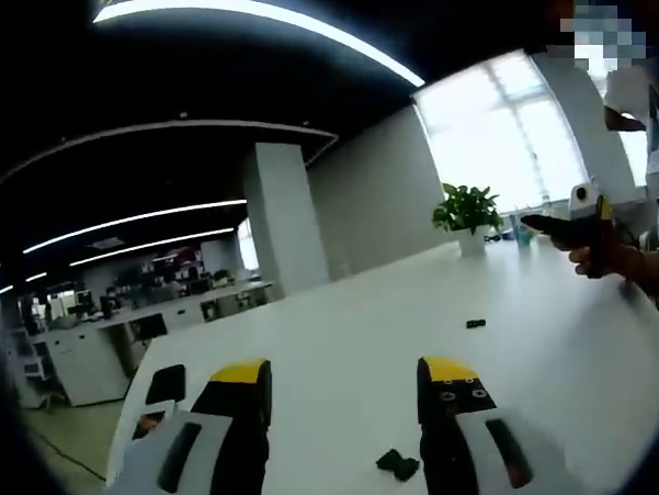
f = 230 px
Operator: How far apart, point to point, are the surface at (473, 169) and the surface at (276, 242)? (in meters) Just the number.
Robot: 2.51
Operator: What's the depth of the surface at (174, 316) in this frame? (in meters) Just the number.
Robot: 1.68
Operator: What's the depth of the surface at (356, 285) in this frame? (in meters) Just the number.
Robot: 0.92
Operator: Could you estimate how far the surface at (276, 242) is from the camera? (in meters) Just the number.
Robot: 2.96
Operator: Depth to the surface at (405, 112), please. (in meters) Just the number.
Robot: 2.46
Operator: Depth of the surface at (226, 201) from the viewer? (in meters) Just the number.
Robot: 4.57
